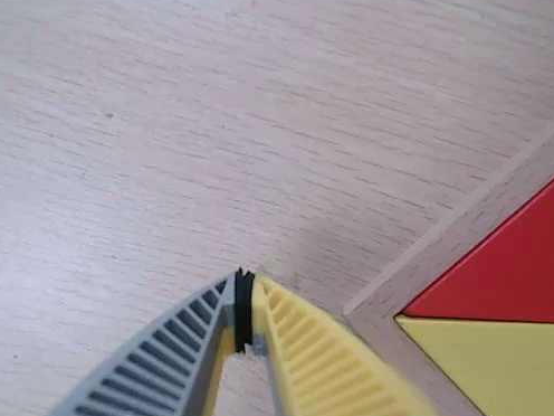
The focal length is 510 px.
The range from the camera to the red triangle @ 548,240 is 0.143 m.
The range from the camera to pixel 121,403 is 0.083 m.
The distance between the lens and the yellow triangle @ 527,380 is 0.146 m.
The z-distance from the camera to pixel 436,290 is 0.145 m.
